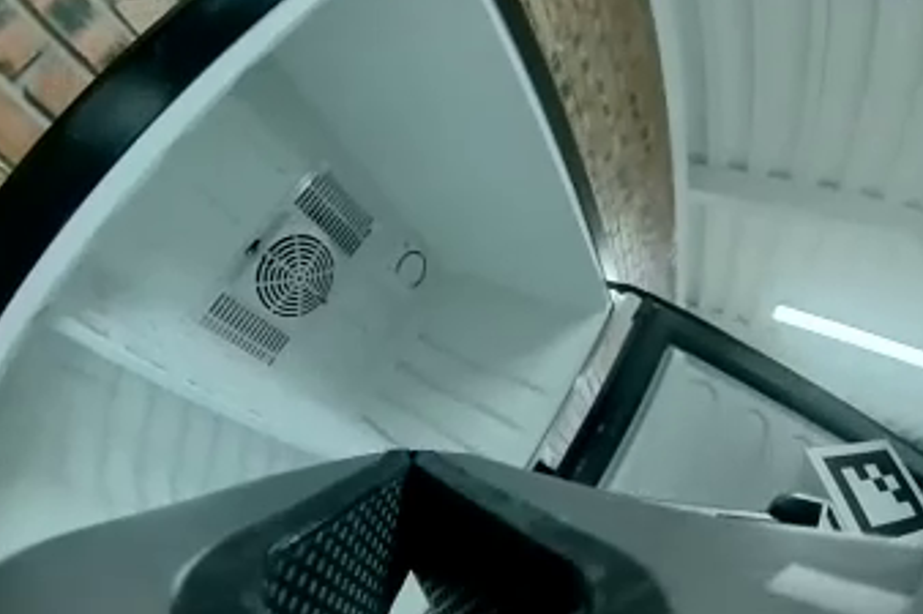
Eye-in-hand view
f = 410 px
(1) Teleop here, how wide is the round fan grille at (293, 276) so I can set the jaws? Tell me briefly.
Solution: To grasp the round fan grille at (293, 276), the gripper must open about 7 cm.
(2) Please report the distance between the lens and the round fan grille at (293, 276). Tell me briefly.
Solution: The camera is separated from the round fan grille at (293, 276) by 38 cm.
